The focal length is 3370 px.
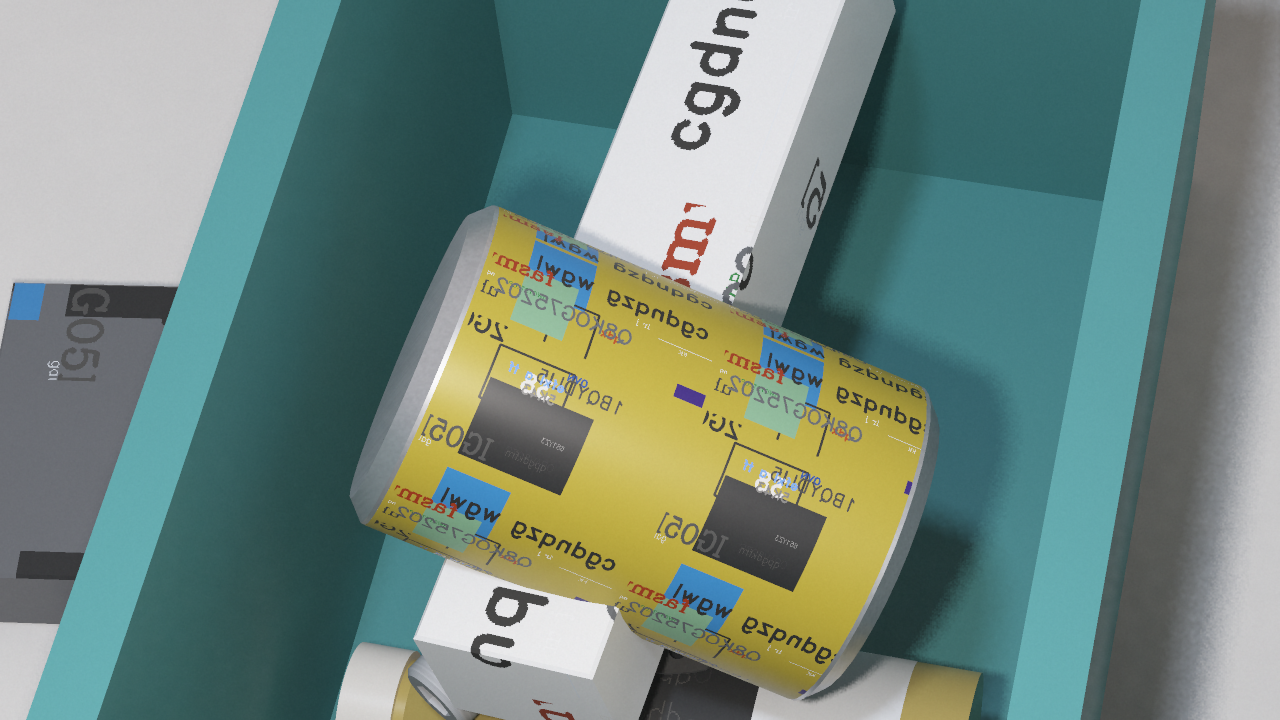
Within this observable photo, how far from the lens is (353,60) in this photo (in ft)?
2.504

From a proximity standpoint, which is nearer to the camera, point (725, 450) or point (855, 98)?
point (725, 450)

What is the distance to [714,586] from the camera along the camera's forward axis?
0.702 metres

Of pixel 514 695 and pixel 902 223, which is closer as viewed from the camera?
pixel 514 695

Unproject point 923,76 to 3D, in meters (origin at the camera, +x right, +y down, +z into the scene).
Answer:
(0.074, -0.074, 0.876)

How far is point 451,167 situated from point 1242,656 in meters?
0.236

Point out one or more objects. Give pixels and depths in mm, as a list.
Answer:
- can [649, 455]: 694 mm

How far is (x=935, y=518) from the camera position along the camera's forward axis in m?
0.858

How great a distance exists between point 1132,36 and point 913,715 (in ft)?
0.630

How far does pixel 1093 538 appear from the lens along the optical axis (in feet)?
2.174

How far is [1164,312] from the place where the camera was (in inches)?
32.39

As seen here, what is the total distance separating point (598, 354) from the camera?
2.281 ft

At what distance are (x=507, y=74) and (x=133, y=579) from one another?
11.11 inches

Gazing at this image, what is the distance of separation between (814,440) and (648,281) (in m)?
0.050

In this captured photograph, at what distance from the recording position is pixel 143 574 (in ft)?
2.204

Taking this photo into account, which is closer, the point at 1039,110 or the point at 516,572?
the point at 516,572

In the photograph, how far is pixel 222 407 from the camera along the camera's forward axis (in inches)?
27.77

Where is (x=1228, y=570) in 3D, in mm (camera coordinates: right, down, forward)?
(148, 53, 848)
